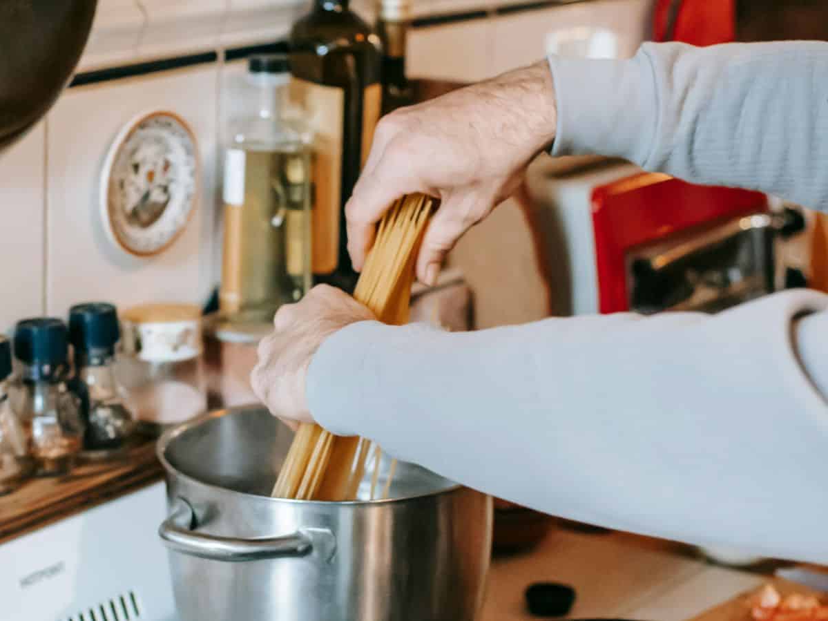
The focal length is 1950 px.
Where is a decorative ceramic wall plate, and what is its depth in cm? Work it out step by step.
Location: (150, 183)
Opposite edges: (135, 253), (164, 112)
Size in the image = √((164 - 135)² + (253 - 112)²) = 144 px
Physical size ≈ 11.3 cm
Depth = focal length × physical size / size in the image = 1950 × 11.3 / 144 = 153.0 cm
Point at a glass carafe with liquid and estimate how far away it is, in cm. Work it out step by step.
Location: (266, 200)
Opposite edges: (259, 322), (273, 54)
Size in the image = √((273 - 259)² + (322 - 54)²) = 268 px
Physical size ≈ 21.6 cm
Depth = focal length × physical size / size in the image = 1950 × 21.6 / 268 = 157.2 cm
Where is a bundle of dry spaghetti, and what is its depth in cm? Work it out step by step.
Location: (389, 305)
Opposite edges: (319, 498), (416, 195)
Size in the image = √((416 - 319)² + (498 - 195)²) = 318 px
Physical size ≈ 20.5 cm
Depth = focal length × physical size / size in the image = 1950 × 20.5 / 318 = 125.7 cm
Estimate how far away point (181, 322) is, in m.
1.49
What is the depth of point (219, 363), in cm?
155.1
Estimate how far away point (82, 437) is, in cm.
146.4
